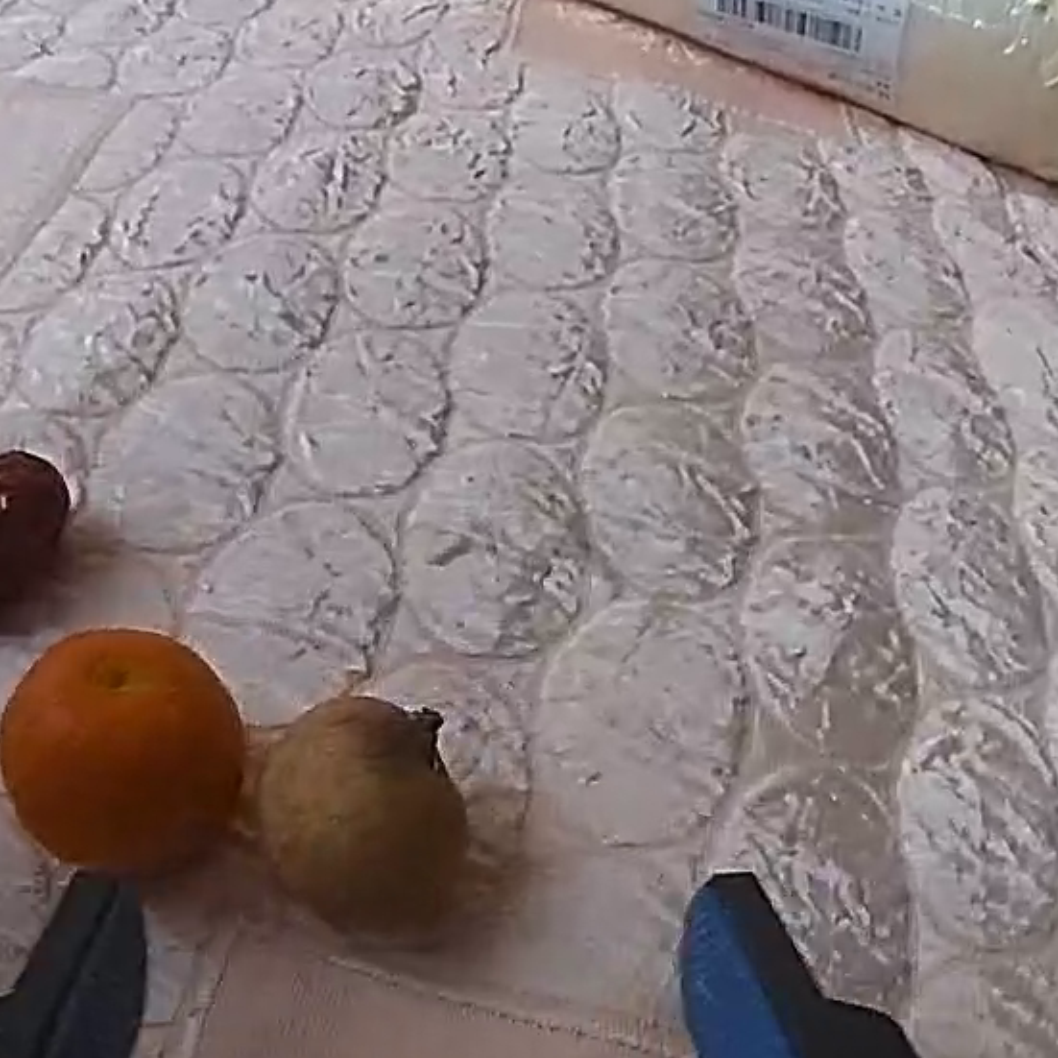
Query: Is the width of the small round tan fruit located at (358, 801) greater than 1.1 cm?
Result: Yes
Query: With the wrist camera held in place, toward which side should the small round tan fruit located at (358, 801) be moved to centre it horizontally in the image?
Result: Right
